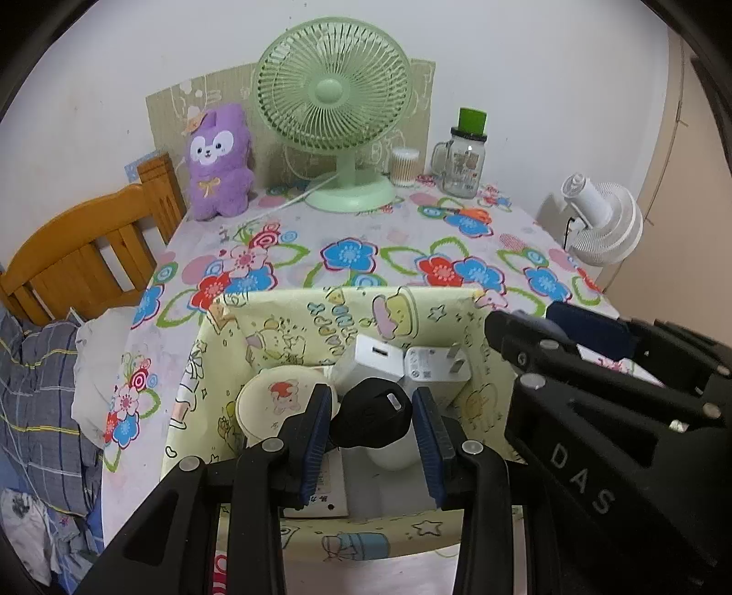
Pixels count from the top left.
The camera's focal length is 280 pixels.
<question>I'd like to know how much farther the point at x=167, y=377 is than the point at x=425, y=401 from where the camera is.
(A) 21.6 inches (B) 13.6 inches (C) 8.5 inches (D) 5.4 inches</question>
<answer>D</answer>
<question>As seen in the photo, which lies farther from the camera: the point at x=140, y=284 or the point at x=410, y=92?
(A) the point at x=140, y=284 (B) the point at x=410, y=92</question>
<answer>A</answer>
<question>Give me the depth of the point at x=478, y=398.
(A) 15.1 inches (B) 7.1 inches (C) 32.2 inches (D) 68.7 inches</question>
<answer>B</answer>
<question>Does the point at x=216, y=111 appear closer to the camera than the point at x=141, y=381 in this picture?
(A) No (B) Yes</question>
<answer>A</answer>
